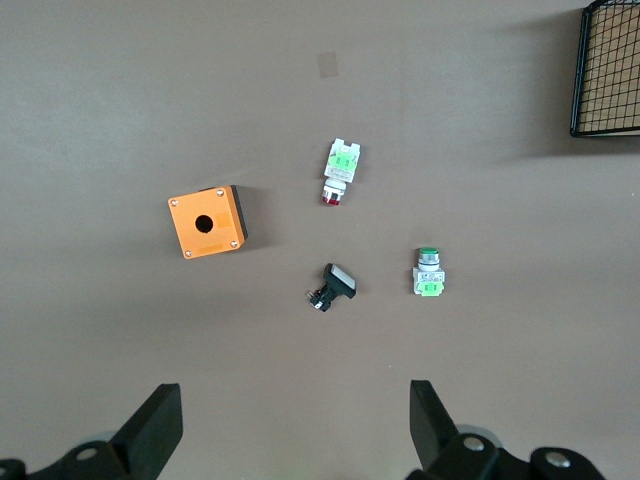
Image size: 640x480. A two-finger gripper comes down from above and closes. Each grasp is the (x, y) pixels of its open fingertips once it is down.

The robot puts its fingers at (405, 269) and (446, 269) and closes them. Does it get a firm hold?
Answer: Yes

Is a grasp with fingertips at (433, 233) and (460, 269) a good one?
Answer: No

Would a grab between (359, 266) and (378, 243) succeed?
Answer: No

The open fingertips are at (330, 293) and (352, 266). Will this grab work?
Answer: Yes

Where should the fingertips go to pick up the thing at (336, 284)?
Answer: [[329, 289], [349, 266]]

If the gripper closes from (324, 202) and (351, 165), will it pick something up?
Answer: No

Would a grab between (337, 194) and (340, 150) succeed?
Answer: No

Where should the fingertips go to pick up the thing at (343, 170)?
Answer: [[317, 167], [359, 178]]

